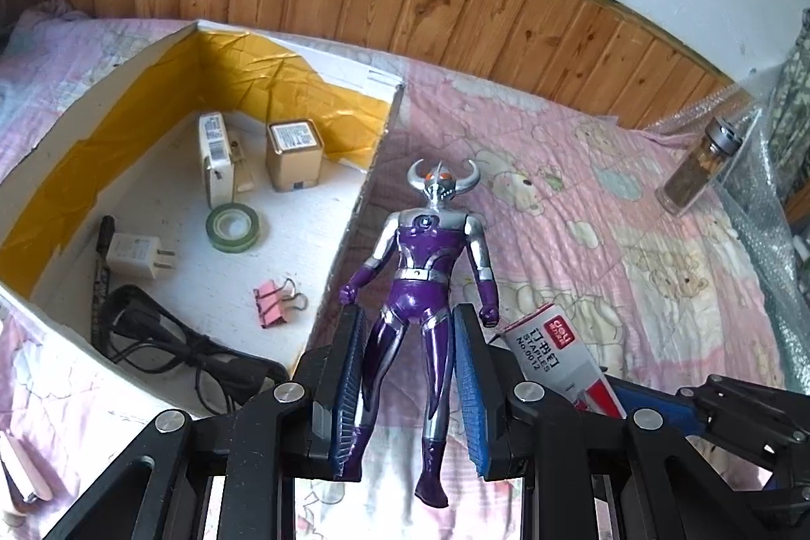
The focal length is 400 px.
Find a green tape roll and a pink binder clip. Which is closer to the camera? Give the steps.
Green tape roll: pixel (234, 226), depth ≈ 32.7 cm
Pink binder clip: pixel (275, 302), depth ≈ 28.2 cm
Compare the depths: 28.2 < 32.7
Closer to the camera: pink binder clip
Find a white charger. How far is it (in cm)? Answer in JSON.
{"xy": [139, 255], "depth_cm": 26.0}
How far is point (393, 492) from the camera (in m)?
0.226
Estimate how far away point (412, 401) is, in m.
0.277
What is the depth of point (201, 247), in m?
0.306
